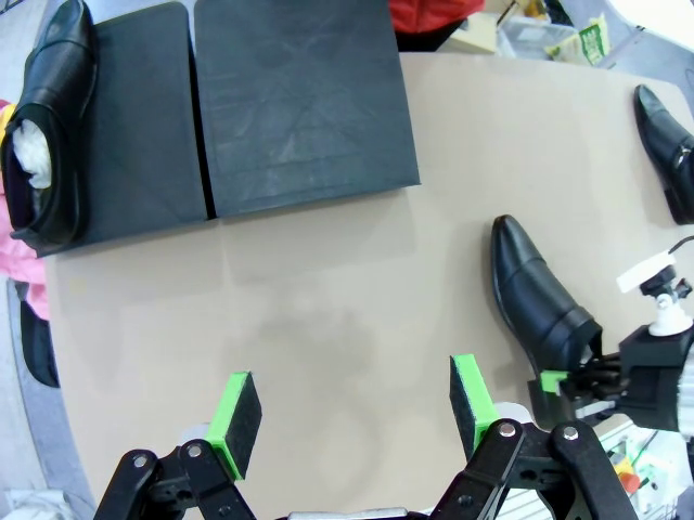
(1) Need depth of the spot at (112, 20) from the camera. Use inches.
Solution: 12.4 inches
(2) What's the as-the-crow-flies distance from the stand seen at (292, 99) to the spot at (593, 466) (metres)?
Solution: 0.385 metres
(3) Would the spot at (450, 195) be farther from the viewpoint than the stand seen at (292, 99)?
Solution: yes
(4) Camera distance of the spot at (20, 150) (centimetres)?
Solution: 26.6 centimetres
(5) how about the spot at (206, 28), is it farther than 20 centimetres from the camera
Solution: yes
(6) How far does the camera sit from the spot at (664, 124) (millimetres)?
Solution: 502 millimetres
